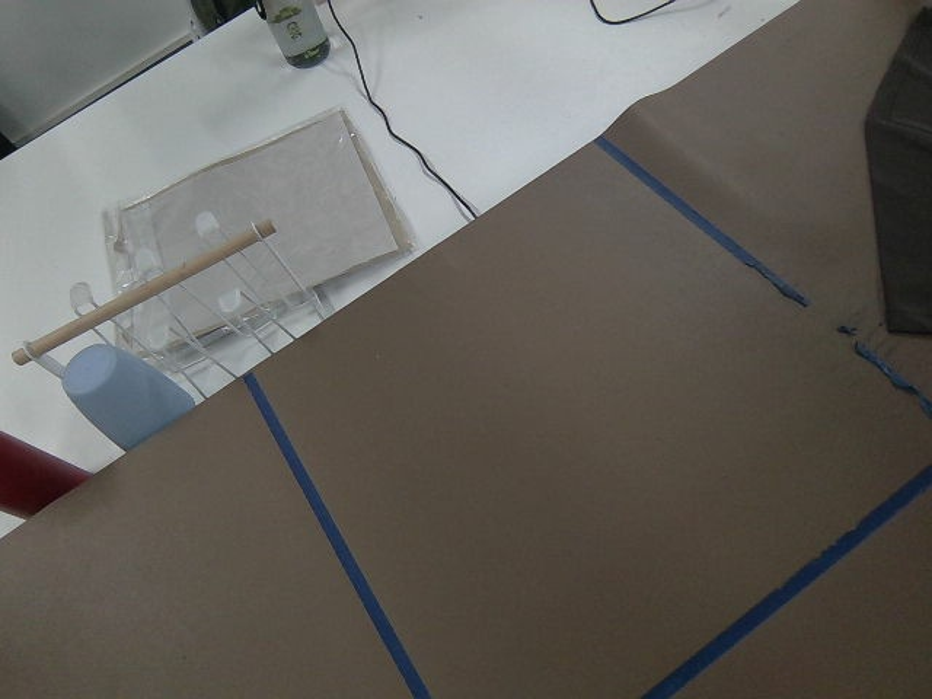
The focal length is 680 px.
> With two side-by-side cameras at this spot, which would have the smaller pixel offset between views: the bottle at (299, 40) or the blue cup?
The bottle
> Were both items moved onto the same ray from the camera without changing their distances, which would be the occluder, the bottle at (299, 40) or the blue cup?
The blue cup
> After spinning the image half a turn, is the blue cup on the right-hand side?
Yes
> Which is horizontally closer to the image's right edge, the blue cup or the bottle at (299, 40)?
The bottle
